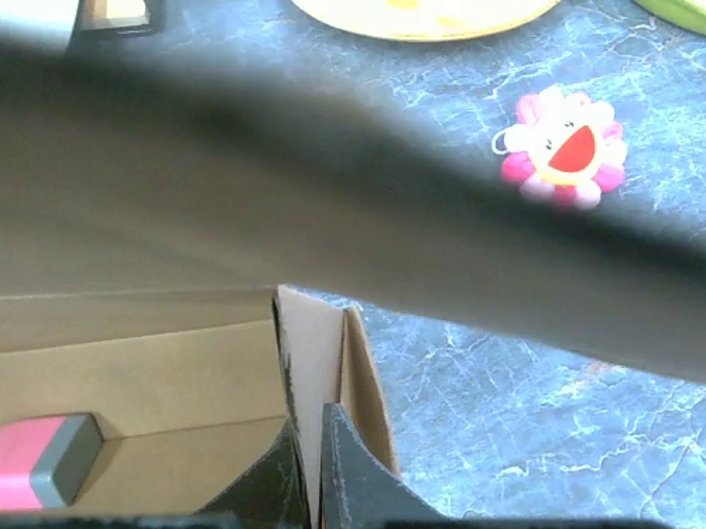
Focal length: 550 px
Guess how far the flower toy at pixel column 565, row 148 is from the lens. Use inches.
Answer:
11.3 inches.
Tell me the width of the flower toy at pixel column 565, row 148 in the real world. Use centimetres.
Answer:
6.8 centimetres.
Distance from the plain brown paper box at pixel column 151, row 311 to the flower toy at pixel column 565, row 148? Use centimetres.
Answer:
22.3 centimetres.
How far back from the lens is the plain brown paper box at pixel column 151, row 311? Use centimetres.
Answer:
23.5 centimetres.
